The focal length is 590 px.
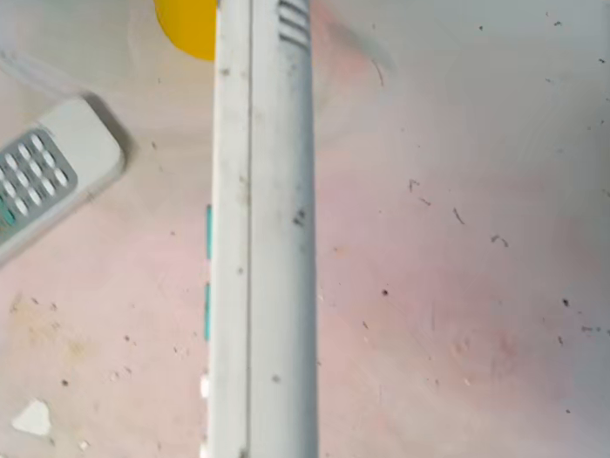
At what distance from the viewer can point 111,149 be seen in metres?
0.341

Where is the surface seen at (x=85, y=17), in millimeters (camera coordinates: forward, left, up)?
(391, 148, 131)

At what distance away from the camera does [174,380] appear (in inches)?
12.20

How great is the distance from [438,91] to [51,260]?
0.251 metres

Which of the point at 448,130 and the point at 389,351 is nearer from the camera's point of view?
the point at 389,351

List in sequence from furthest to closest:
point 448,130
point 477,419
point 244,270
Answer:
point 448,130 → point 477,419 → point 244,270

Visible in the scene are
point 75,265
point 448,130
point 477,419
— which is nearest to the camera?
point 477,419

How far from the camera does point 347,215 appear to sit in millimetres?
345

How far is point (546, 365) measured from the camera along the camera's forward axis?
0.318m

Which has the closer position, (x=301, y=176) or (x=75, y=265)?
(x=301, y=176)

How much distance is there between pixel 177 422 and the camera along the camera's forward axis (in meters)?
0.302

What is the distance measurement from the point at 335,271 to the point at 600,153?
168 mm

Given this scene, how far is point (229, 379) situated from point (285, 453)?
1.1 centimetres

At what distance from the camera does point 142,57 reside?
14.97 inches

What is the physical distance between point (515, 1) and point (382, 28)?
8.6cm

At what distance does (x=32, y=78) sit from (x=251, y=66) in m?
0.342

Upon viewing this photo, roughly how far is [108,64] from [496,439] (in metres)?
0.309

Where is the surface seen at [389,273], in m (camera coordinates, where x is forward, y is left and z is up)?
(0.334, -0.046, -0.025)

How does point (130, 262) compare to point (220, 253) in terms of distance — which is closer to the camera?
point (220, 253)

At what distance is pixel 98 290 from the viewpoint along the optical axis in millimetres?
326

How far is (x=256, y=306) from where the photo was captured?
7.4 cm

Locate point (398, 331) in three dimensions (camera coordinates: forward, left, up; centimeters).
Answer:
(32.2, -4.9, -5.3)

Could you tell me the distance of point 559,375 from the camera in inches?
12.46
